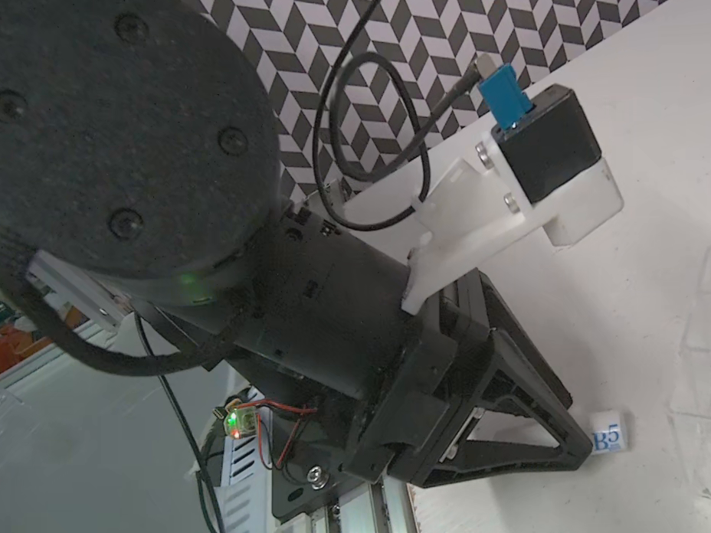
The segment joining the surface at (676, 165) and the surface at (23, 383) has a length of 66.3 cm.
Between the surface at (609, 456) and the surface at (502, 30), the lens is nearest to the surface at (609, 456).
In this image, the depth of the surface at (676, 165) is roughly 33.3 cm.
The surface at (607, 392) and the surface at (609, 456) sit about 3.5 cm from each other.
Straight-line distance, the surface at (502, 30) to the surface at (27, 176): 54.2 cm.
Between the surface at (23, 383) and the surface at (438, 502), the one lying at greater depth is the surface at (23, 383).
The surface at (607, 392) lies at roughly 24.0 cm from the camera.
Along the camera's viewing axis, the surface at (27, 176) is 12.1 cm out.
